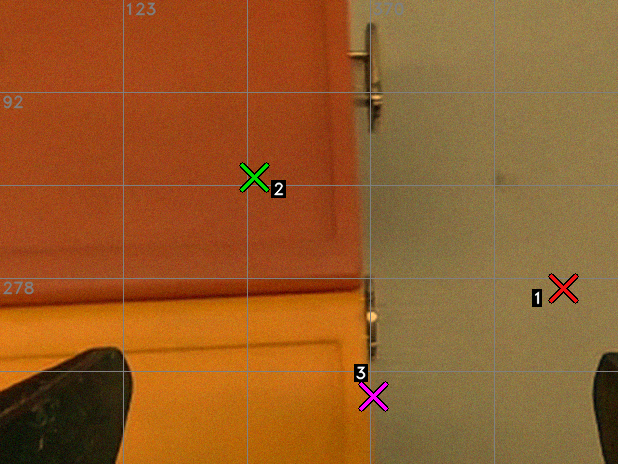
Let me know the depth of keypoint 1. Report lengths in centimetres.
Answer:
48.6 cm.
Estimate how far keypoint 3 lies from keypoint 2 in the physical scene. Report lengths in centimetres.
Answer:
24.7 cm.
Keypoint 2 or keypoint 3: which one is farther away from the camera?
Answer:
Keypoint 3.
